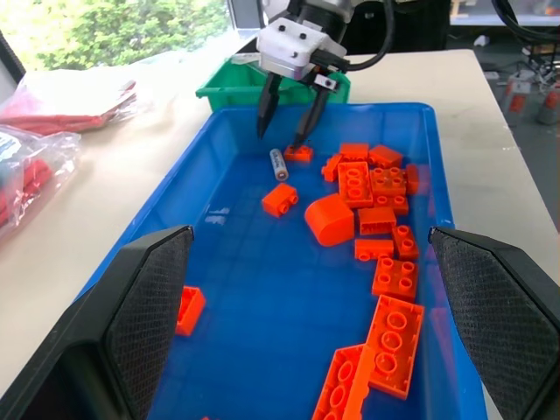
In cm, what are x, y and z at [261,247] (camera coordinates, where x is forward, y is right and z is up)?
(30.0, -1.5, -2.9)

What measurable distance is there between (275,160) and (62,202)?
0.857ft

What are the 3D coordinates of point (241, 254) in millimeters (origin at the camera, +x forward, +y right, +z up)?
(297, -32, -35)

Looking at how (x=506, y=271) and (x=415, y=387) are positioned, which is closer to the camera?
(x=506, y=271)

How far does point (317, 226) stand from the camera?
0.926 feet

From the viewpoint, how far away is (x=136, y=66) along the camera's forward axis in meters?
0.66

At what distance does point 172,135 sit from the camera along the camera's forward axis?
49.1 centimetres

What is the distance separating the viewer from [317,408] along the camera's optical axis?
192 millimetres

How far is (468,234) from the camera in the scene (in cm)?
8.7

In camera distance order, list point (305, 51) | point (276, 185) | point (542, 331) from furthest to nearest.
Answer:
point (276, 185)
point (305, 51)
point (542, 331)

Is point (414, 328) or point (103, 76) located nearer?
point (414, 328)

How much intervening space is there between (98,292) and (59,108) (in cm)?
58.1

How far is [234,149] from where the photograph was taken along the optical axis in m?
0.40

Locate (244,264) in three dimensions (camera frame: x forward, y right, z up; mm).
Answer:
(288, -28, -43)

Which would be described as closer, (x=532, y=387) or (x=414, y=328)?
(x=532, y=387)

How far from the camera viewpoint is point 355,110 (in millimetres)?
349

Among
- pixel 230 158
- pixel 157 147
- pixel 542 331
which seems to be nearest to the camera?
pixel 542 331

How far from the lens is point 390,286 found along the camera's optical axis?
240 millimetres

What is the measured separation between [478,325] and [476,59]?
0.62 m

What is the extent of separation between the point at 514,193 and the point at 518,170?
0.04 meters

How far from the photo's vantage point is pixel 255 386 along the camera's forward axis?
215 mm

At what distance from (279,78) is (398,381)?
0.27m

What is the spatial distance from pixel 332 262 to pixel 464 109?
315 millimetres
